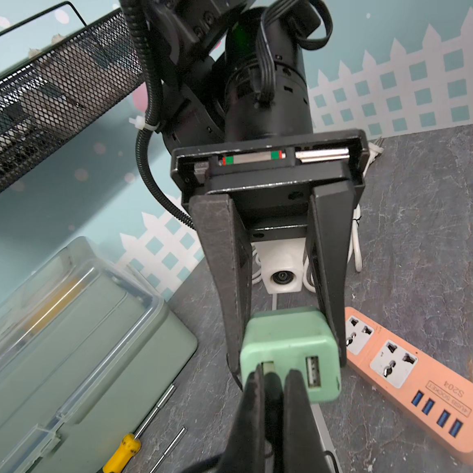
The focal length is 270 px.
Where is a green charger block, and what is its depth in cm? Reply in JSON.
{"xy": [290, 360], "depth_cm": 10.9}
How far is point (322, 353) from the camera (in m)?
0.109
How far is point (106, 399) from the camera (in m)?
0.357
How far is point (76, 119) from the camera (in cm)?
37.1
